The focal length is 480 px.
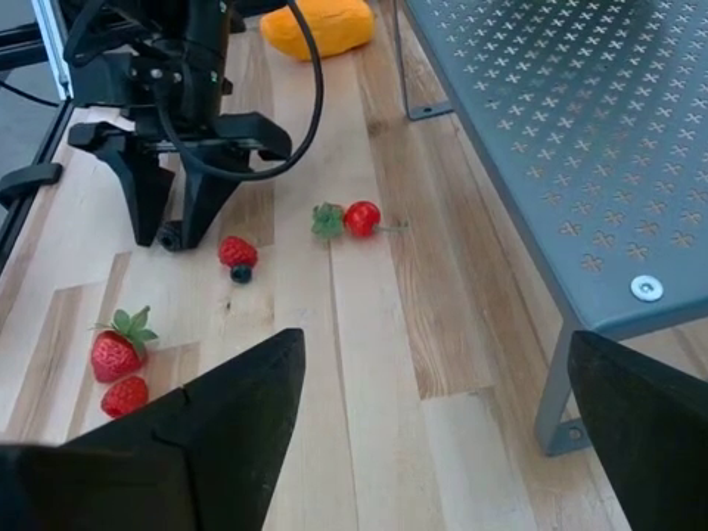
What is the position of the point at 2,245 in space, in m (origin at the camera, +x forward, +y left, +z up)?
(0.435, 0.299, 0.017)

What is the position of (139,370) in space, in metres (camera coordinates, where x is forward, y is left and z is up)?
(0.325, 0.139, -0.069)

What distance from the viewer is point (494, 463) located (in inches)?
9.50

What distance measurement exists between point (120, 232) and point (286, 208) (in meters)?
0.14

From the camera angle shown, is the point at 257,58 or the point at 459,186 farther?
the point at 257,58

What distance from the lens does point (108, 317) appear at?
14.23 inches

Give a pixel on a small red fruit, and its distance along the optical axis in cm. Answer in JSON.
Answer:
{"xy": [360, 221], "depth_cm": 34.7}

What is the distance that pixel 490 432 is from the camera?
25.1cm

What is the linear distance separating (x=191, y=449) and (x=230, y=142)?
317mm

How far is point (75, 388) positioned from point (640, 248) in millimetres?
338

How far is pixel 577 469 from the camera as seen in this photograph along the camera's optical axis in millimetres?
230

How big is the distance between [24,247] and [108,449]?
447 mm

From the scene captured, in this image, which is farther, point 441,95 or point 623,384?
point 441,95

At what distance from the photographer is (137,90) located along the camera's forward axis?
1.104 ft

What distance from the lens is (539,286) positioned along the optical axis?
0.30 metres

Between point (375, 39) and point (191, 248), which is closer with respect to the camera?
point (191, 248)

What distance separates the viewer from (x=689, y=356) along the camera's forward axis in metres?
0.25

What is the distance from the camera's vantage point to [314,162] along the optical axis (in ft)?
1.38
